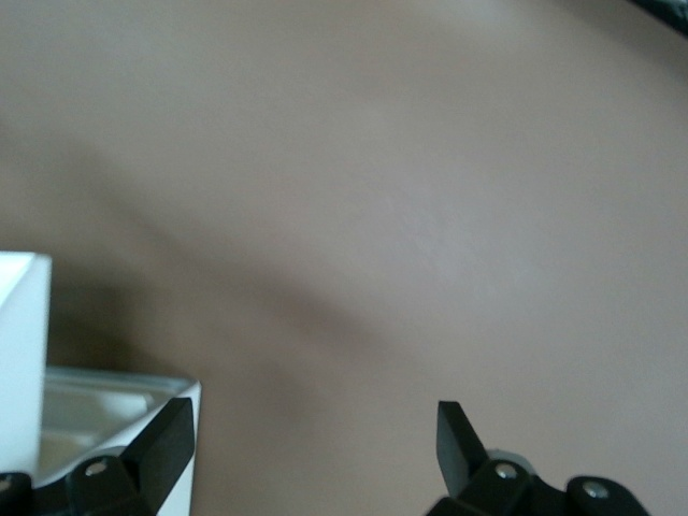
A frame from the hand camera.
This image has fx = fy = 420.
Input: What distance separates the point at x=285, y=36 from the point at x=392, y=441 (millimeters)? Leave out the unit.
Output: 459
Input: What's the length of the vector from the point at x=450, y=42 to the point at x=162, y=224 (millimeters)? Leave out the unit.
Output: 372
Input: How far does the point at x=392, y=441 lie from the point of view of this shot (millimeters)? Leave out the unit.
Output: 456
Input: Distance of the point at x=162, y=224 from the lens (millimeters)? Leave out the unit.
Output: 468
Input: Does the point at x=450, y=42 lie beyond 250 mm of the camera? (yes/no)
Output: Yes
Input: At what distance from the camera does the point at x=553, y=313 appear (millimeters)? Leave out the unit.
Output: 440
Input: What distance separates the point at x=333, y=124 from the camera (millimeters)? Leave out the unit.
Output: 450
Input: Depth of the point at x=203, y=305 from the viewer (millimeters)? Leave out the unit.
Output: 468
